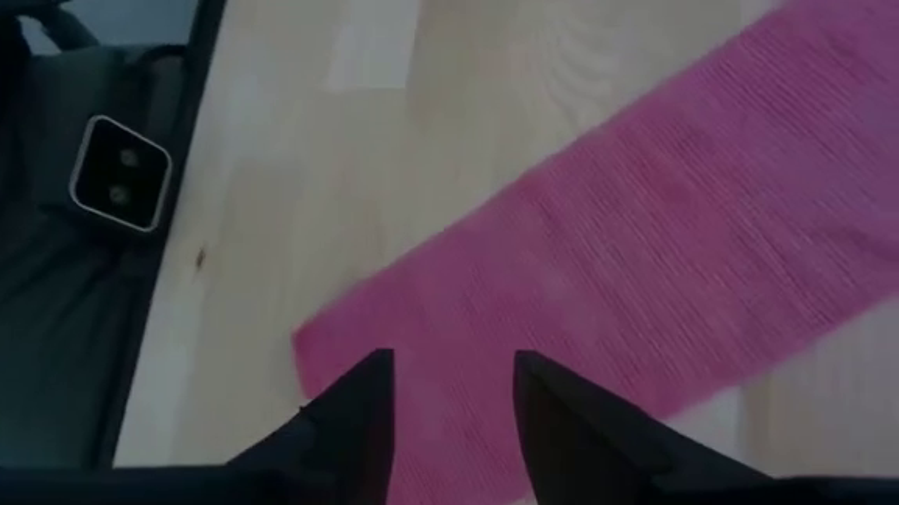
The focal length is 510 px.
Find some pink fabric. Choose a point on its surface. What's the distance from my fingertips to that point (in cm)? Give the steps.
Where the fingertips would meet: at (454, 369), depth ≈ 10.9 cm
Pink fabric: at (686, 247), depth ≈ 17.1 cm
Ahead = object depth - fingertip depth = 17.1 - 10.9 = 6.2 cm
Right of the fingertips ≈ 8.5 cm
Down from the fingertips ≈ -3.1 cm
Total distance = sqrt(ahead^2 + right^2 + down^2) = sqrt(6.2^2 + 8.5^2 + (-3.1)^2) = 11.0 cm
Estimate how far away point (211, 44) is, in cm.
27.3
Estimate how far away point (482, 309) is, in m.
0.189
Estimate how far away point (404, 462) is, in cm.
18.5
